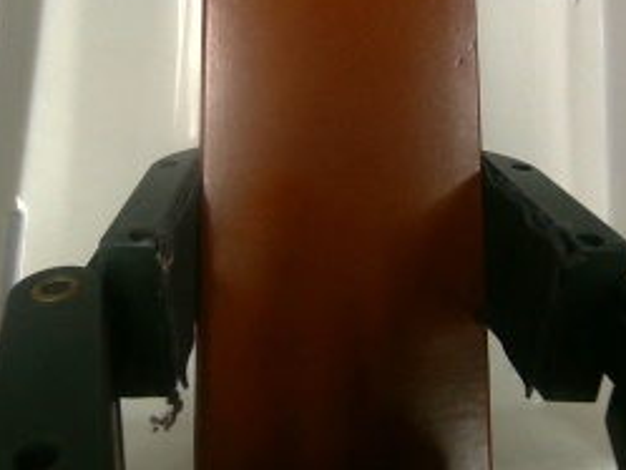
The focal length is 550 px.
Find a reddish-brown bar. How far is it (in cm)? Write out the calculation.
Pixel: (345, 355)
Opposite edges: (204, 168), (478, 168)
Size in pixels = 478 - 204 = 274 px
Real size: about 4.1 cm
Depth = focal length * real size / size in pixels = 550 * 4.1 / 274 = 8.2 cm
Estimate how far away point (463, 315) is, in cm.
7.9
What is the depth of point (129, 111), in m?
0.155
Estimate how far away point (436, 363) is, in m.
0.078
